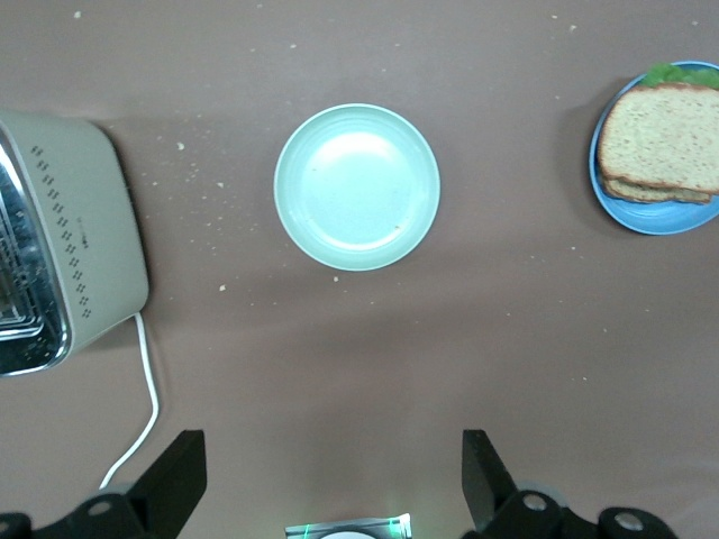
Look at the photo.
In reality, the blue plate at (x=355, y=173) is 20.0 centimeters wide.
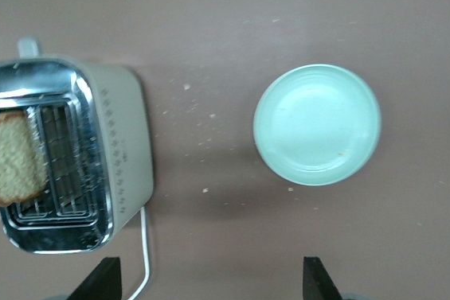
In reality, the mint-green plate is 20.3 centimeters wide.
